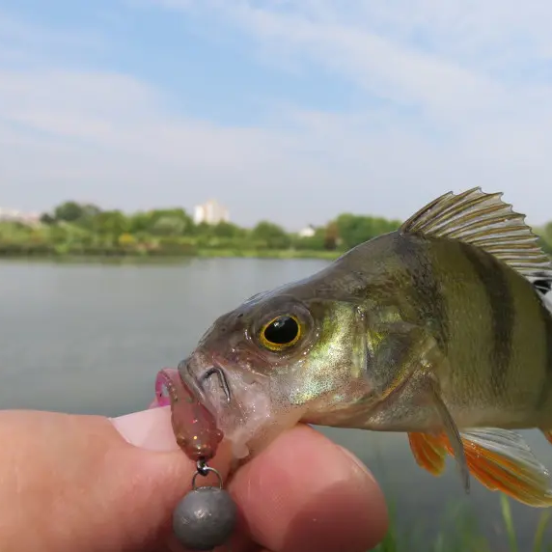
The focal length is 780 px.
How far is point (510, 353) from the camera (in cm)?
13.2
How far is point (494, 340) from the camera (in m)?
0.130
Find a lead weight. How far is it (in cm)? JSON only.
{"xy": [205, 518], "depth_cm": 12.1}
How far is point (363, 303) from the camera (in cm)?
12.3
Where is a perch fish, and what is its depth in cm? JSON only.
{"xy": [415, 354], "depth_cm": 12.3}
